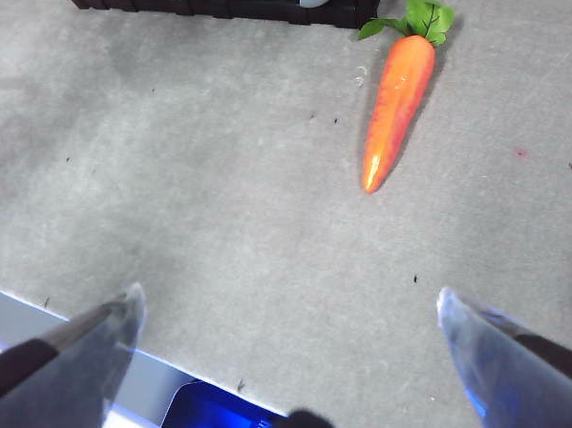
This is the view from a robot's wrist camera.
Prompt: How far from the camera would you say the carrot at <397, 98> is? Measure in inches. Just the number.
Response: 14.2

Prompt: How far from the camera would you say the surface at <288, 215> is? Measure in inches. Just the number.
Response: 15.2

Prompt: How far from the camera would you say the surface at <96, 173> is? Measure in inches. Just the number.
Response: 18.3

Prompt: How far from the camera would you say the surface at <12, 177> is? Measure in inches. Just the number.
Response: 19.7

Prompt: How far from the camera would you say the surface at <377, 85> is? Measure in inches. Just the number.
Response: 16.0

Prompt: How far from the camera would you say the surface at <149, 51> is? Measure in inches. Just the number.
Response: 20.0

